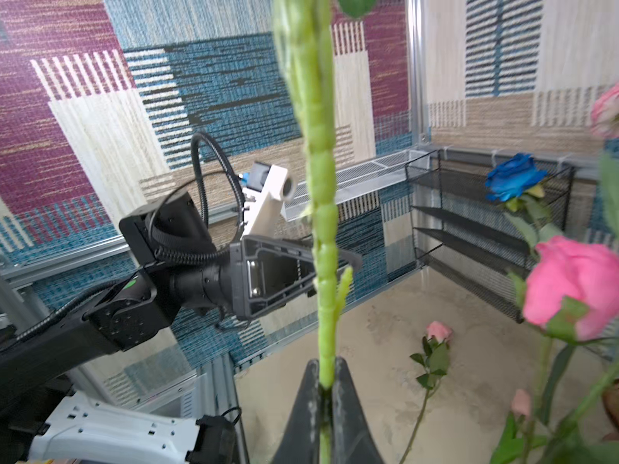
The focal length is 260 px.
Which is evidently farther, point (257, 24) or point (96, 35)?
point (257, 24)

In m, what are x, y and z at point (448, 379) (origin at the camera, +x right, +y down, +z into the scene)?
(0.311, 0.305, 0.563)

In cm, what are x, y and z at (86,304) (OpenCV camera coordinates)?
(-25.8, 7.8, 32.3)

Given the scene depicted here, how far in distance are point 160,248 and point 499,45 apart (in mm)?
717

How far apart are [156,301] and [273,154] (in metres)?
0.458

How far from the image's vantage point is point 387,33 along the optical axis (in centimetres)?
67.6

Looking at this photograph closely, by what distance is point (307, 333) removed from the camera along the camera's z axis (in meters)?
0.793

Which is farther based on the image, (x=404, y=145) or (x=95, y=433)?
(x=404, y=145)

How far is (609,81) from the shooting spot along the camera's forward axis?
0.394 m

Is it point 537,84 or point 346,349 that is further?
point 346,349

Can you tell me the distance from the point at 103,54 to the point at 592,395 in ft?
2.524

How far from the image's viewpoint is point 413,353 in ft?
2.095

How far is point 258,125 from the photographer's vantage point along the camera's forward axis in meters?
0.629

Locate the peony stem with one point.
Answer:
(323,202)

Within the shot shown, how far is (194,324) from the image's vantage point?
727mm

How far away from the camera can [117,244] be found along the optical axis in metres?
0.581

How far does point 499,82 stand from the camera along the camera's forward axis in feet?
1.793

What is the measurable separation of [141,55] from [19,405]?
0.537 m
